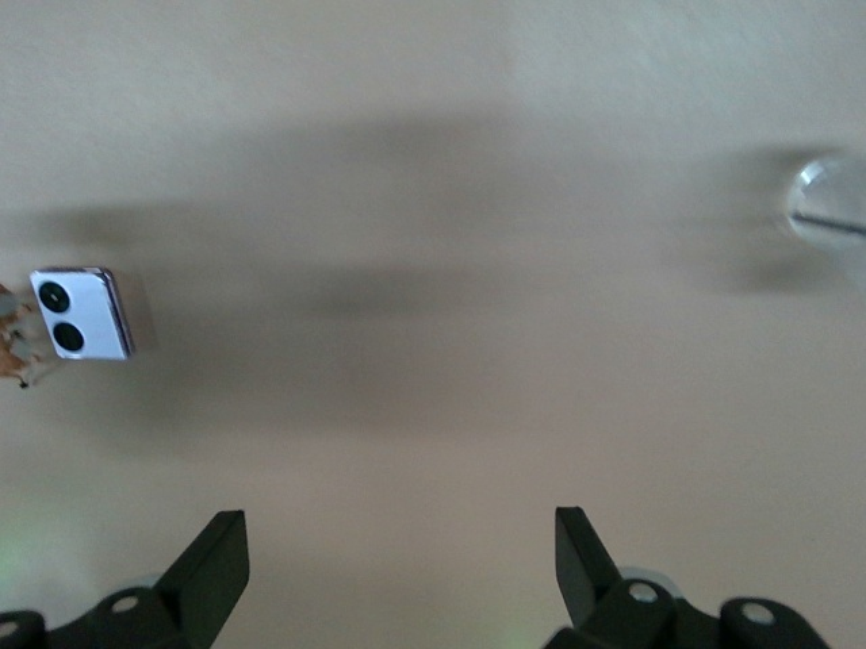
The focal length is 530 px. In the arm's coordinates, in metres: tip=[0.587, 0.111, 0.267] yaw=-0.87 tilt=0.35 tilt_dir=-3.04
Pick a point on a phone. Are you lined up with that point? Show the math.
Phone: pixel (79, 298)
Where the gripper would land: (487, 270)
Offset right in the picture: about -0.363 m
Offset up in the picture: about -0.038 m
Picture right, in the arm's axes = (cos(yaw), sin(yaw)) = (cos(-0.87), sin(-0.87)) = (0.645, -0.764)
Picture up, in the arm's axes = (-sin(yaw), cos(yaw)) = (0.764, 0.645)
Move = offset right * picture right + offset up * picture up = -0.363 * (0.645, -0.764) + (-0.038) * (0.764, 0.645) = (-0.263, 0.253) m
Target = tip + move = (0.587, 0.111) + (-0.263, 0.253) = (0.324, 0.364) m
Distance to move = sqrt((-0.263)^2 + 0.253^2) = 0.365 m
Lined up (within 0.02 m)? 0.365 >= 0.02, so no
